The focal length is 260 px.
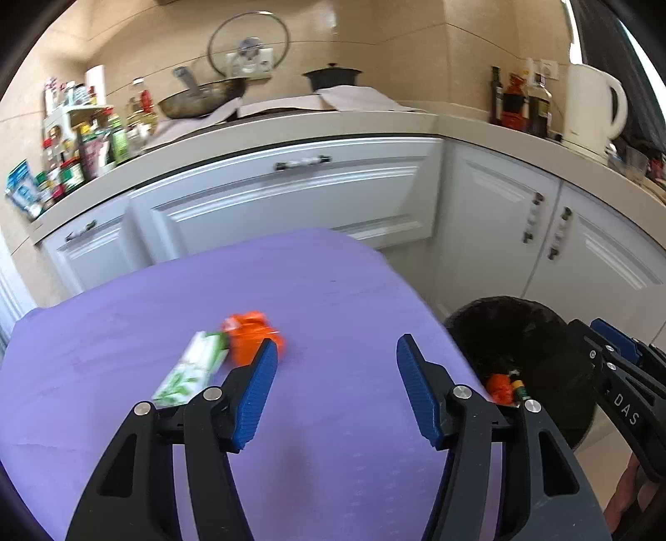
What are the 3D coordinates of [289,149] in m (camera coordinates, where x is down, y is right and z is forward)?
(-0.271, -0.098, 0.478)

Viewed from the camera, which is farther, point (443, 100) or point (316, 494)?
point (443, 100)

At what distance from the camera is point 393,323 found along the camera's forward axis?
229 mm

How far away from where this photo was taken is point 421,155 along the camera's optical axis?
0.586m

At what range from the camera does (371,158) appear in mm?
551

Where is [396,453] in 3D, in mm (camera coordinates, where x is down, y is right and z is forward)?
(115, 39, 137)

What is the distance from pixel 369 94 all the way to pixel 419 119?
224 mm

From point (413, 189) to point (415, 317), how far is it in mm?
513

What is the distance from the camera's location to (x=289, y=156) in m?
0.484

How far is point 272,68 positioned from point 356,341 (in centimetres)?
109.5

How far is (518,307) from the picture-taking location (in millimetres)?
336

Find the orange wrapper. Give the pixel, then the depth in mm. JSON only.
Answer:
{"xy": [249, 336], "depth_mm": 185}

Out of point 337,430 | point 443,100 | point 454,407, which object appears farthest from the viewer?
point 443,100

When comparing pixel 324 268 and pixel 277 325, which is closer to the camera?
pixel 277 325

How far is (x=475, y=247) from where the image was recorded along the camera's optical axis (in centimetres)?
63.3

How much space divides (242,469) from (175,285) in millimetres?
253

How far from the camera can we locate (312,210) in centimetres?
57.8

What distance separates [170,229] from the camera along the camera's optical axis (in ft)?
1.557
